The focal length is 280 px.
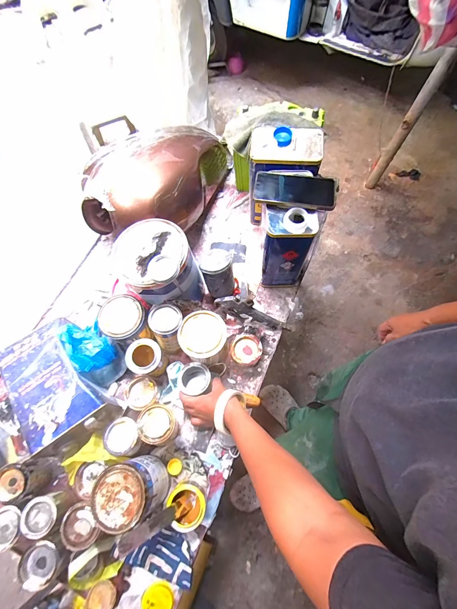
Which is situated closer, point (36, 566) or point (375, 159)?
point (36, 566)

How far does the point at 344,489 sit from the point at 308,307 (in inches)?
43.10

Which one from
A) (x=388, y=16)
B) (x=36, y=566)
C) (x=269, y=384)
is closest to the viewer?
(x=36, y=566)

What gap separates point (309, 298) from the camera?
1528 millimetres

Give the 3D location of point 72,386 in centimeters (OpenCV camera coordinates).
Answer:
(-32.4, 16.9, 57.7)

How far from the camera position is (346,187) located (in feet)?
5.97

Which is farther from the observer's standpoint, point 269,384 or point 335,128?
point 335,128

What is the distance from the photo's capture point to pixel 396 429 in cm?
31.1

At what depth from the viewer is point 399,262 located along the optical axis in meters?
1.61

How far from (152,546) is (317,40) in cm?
273.8

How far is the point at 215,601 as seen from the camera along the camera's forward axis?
109.3cm

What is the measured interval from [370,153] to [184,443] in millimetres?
2182

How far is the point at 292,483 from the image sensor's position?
36.3 centimetres

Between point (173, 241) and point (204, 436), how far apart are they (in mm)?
438

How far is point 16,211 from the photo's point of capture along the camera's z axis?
1.61m

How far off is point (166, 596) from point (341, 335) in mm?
1228

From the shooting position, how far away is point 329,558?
0.28 meters

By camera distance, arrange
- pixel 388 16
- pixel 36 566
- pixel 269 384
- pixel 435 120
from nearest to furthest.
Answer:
pixel 36 566
pixel 269 384
pixel 388 16
pixel 435 120

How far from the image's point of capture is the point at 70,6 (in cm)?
159.5

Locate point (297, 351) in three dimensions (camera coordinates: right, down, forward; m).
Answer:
(0.352, 0.239, 1.425)

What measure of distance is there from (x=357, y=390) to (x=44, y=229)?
6.030 feet

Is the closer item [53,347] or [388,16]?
[53,347]

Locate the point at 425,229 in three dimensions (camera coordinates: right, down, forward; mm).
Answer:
(1199, -455, 1698)
